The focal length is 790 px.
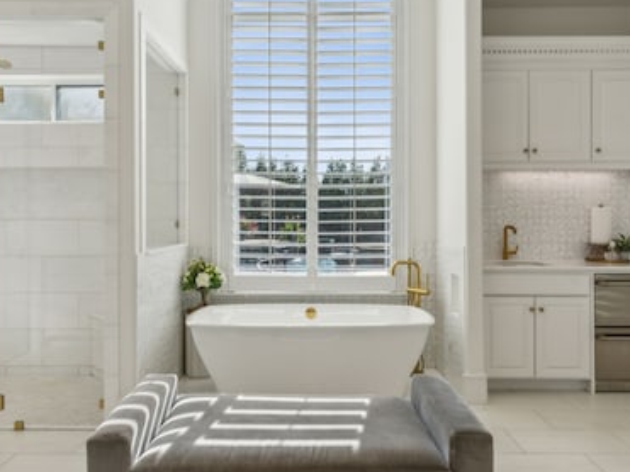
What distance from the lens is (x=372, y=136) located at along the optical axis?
6.14m

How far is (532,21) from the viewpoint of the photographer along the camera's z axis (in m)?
6.05

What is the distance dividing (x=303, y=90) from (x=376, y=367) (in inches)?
95.6

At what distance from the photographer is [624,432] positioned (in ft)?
14.7

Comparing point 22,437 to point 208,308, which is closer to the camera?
point 22,437

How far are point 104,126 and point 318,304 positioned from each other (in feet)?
7.05

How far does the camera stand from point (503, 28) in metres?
6.07

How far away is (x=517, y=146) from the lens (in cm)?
559

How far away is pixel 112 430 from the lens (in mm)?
2645

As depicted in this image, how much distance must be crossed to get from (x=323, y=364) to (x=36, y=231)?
1845 millimetres

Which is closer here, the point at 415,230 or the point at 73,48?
the point at 73,48

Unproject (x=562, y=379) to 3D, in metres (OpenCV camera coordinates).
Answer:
(1.72, 0.99, 5.48)

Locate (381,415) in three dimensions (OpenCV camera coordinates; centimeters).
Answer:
(27, 72, 318)

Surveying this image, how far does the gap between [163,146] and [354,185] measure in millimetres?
1569

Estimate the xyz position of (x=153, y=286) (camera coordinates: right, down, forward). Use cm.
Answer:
(-101, 31, 494)

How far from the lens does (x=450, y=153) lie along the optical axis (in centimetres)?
556

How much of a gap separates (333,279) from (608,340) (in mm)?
2044

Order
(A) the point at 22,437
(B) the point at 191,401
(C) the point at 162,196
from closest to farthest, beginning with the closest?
(B) the point at 191,401, (A) the point at 22,437, (C) the point at 162,196

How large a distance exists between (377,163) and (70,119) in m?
2.50

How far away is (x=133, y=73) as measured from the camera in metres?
4.46

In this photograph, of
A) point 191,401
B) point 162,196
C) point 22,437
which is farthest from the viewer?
point 162,196

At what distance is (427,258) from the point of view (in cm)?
613

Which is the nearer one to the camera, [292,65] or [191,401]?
[191,401]
